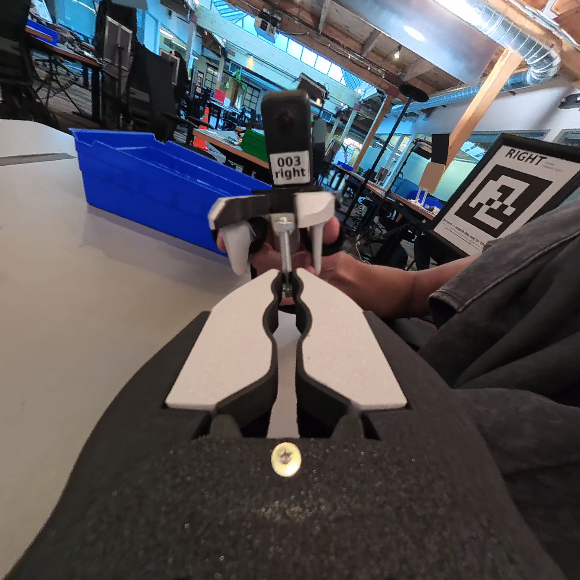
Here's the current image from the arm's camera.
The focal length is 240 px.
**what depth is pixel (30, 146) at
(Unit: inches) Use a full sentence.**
Pixel (30, 146) appears at a camera distance of 18.6 in.

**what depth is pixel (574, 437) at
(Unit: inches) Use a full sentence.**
Pixel (574, 437) appears at a camera distance of 7.3 in.

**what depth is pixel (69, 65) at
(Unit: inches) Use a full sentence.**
Pixel (69, 65) appears at a camera distance of 154.4 in.

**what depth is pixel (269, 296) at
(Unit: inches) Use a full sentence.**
Pixel (269, 296) appears at a camera distance of 4.1 in.

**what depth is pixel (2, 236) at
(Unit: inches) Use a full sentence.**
Pixel (2, 236) appears at a camera distance of 10.6 in.

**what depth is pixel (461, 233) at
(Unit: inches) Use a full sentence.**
Pixel (461, 233) appears at a camera distance of 28.0 in.

